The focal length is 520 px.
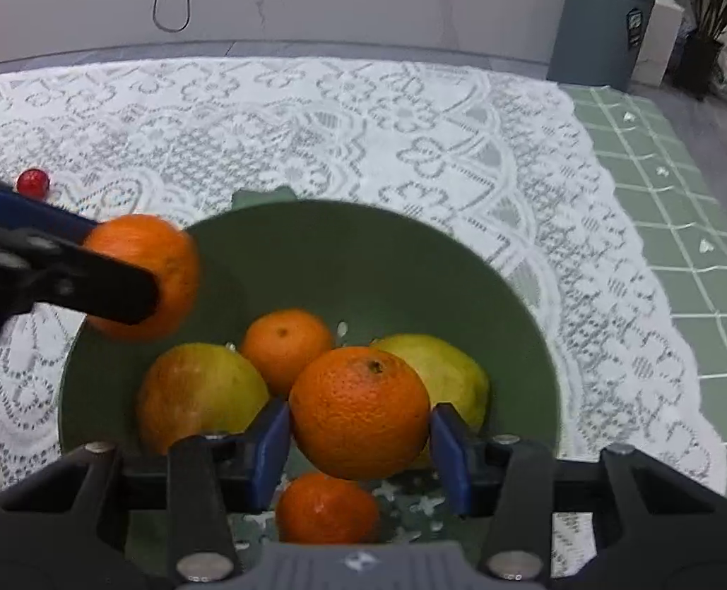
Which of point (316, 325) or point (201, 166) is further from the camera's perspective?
point (201, 166)

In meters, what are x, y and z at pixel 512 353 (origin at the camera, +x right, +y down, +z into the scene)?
(0.065, 0.025, 0.224)

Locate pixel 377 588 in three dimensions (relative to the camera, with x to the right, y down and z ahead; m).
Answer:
(0.002, 0.031, 0.049)

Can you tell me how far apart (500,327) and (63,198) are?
35.2 centimetres

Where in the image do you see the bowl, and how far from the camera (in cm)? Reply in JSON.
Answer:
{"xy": [370, 252], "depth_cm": 26.5}

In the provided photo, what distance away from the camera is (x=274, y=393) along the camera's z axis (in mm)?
253

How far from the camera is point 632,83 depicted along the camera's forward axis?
1.485 metres

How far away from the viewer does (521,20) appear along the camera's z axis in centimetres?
139.9

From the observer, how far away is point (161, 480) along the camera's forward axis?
8.7cm

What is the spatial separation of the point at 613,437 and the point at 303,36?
60.43 inches

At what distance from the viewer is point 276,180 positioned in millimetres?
397

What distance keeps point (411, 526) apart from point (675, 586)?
200 millimetres

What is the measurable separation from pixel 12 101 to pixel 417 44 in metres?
1.276

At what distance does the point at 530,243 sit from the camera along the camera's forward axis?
36.3cm

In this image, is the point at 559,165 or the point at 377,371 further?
the point at 559,165

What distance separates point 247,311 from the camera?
0.276 metres

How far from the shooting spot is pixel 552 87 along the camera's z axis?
1.755 feet
